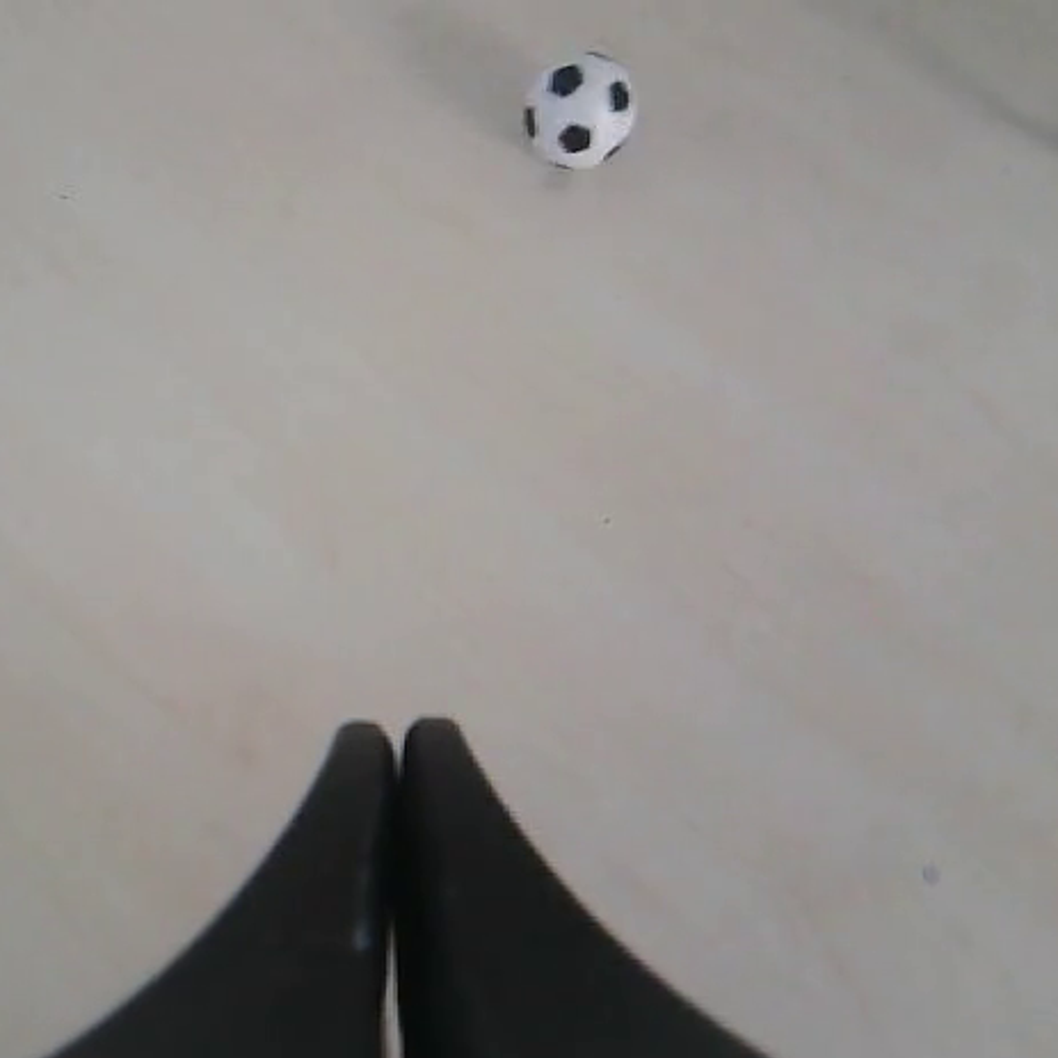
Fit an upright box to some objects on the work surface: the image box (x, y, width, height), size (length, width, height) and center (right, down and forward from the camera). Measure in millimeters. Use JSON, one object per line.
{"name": "small soccer ball", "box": [523, 53, 112, 116], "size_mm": [34, 30, 19], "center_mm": [16, -136, 375]}

